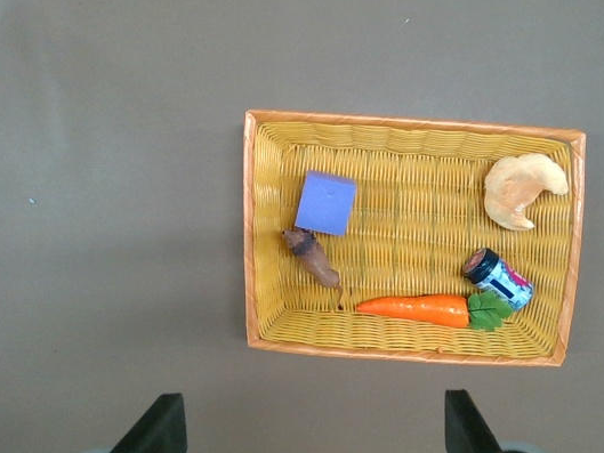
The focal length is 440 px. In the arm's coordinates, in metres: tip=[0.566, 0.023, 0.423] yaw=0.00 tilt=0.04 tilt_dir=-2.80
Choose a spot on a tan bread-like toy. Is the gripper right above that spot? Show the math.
Tan bread-like toy: at (517, 180)
Where the gripper would land: (346, 241)
Error right in the image ≈ 0.201 m
Error up in the image ≈ 0.076 m
Image right, in the arm's axes = (cos(yaw), sin(yaw)) = (cos(0.00), sin(0.00)) = (1.000, 0.000)
Image up, in the arm's axes = (-sin(yaw), cos(yaw)) = (0.000, 1.000)
Move = error right × image right + error up × image up = 0.201 × (1.000, 0.000) + 0.076 × (0.000, 1.000) = (0.201, 0.076) m
Target = tip + move = (0.566, 0.023) + (0.201, 0.076) = (0.767, 0.099) m
Length of the move = √(0.201² + 0.076²) = 0.215 m
Lined up (within 0.02 m)? 0.215 ≥ 0.02, so no
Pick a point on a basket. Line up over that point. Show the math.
Basket: at (418, 220)
Where the gripper would land: (346, 241)
Error right in the image ≈ 0.093 m
Error up in the image ≈ 0.026 m
Image right, in the arm's axes = (cos(yaw), sin(yaw)) = (cos(0.00), sin(0.00)) = (1.000, 0.000)
Image up, in the arm's axes = (-sin(yaw), cos(yaw)) = (0.000, 1.000)
Move = error right × image right + error up × image up = 0.093 × (1.000, 0.000) + 0.026 × (0.000, 1.000) = (0.093, 0.026) m
Target = tip + move = (0.566, 0.023) + (0.093, 0.026) = (0.659, 0.049) m
Length of the move = √(0.093² + 0.026²) = 0.097 m
Lined up before moving (within 0.02 m)? 0.097 ≥ 0.02, so no
